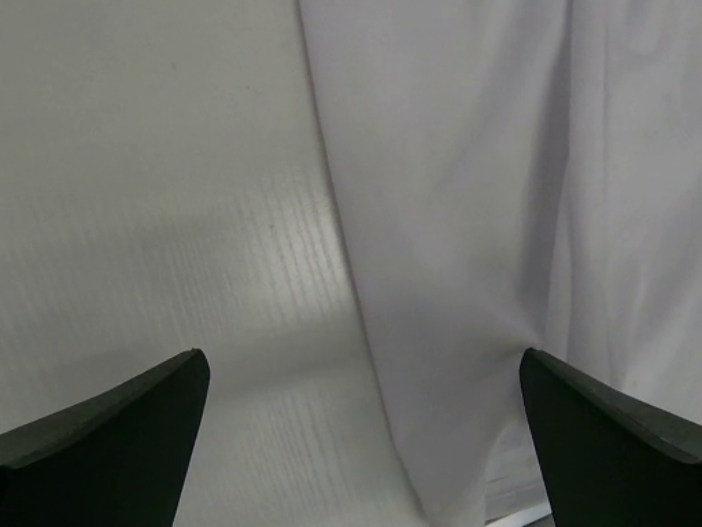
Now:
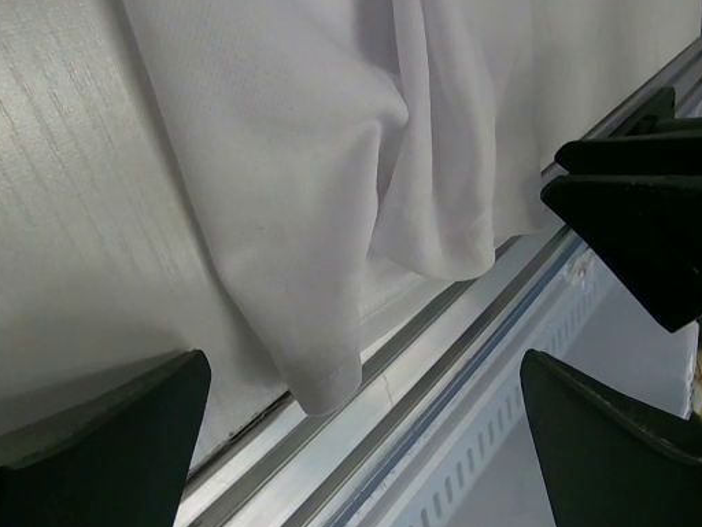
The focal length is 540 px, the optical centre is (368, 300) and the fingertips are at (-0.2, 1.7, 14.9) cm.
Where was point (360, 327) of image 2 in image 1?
[508, 500]
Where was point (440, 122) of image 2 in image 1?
[577, 345]
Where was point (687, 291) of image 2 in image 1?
out of view
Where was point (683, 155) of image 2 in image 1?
out of view
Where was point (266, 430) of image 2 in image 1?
out of view
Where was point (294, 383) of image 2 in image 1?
out of view
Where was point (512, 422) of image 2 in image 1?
out of view
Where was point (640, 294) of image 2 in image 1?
out of view
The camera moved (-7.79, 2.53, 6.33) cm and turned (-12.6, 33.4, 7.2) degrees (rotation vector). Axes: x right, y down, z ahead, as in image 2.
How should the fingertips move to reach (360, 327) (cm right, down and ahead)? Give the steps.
Same point in image 1: (508, 500)
Lens distortion: small
Corrected for the turn = (508, 500) rotated by (12.6, -33.4, -7.2) degrees = (200, 374)
Disparity in x = 200 - 360 = -160 px
Pixels from centre = 200 - 368 = -168 px
Depth = (focal length * move right - pixels from centre * move ahead) / disparity = (540 * (-7.79) - (-168) * 6.33) / (-160) = (-4206.6 - (-1063.44)) / (-160) = -3143.16 / (-160) = 19.6 cm
Right of the camera = (x - centre x) * depth / focal length = (360 - 368) * 19.6 / 540 = -0.3 cm
Down from the camera = (y - centre y) * depth / focal length = (327 - 300) * 19.6 / 540 = 1.0 cm
Offset = (right, down, depth) - fingertips = (-0.3, 1.0, 19.6) - (-0.2, 1.7, 14.9) = (-0.1, -0.7, 4.7) cm
Between the fingers? no
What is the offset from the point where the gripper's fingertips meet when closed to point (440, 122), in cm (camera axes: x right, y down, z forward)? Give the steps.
Same point in image 1: (577, 345)
Lens distortion: small
Corrected for the turn = (577, 345) rotated by (12.6, -33.4, -7.2) degrees = (247, 217)
Disparity in x = 247 - 440 = -193 px
Pixels from centre = 247 - 368 = -121 px
Depth = (focal length * move right - pixels from centre * move ahead) / disparity = (540 * (-7.79) - (-121) * 6.33) / (-193) = (-4206.6 - (-765.93)) / (-193) = -3440.67 / (-193) = 17.8 cm
Right of the camera = (x - centre x) * depth / focal length = (440 - 368) * 17.8 / 540 = 2.4 cm
Down from the camera = (y - centre y) * depth / focal length = (122 - 300) * 17.8 / 540 = -5.9 cm
Offset = (right, down, depth) - fingertips = (2.4, -5.9, 17.8) - (-0.2, 1.7, 14.9) = (2.6, -7.6, 2.9) cm
Between the fingers? no
